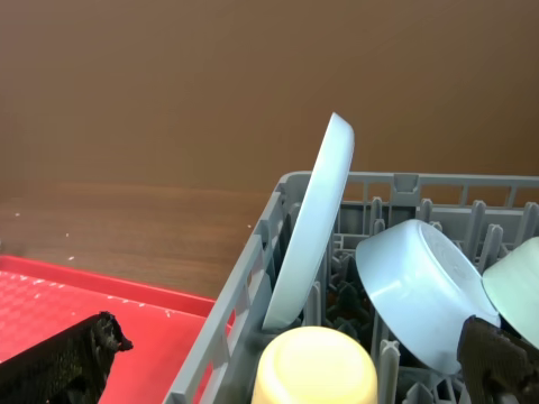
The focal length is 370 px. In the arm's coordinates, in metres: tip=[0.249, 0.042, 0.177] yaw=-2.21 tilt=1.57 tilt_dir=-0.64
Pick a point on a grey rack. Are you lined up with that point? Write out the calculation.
Grey rack: pixel (483, 219)
Where the gripper would land if lowered vertically: below the image
Offset right in the image ≈ 0.222 m
Offset up in the image ≈ 0.302 m
Image right, in the arm's axes = (cos(yaw), sin(yaw)) = (cos(-2.21), sin(-2.21)) = (-0.597, -0.803)
Image up, in the arm's axes = (-sin(yaw), cos(yaw)) = (0.803, -0.597)
Move = offset right × image right + offset up × image up = 0.222 × (-0.597, -0.803) + 0.302 × (0.803, -0.597) = (0.110, -0.359) m
Goal = tip + move = (0.249, 0.042) + (0.110, -0.359) = (0.359, -0.317) m
Distance to move = √(0.110² + (-0.359)²) = 0.375 m
Lined up (within 0.02 m)? 0.375 ≥ 0.02, so no
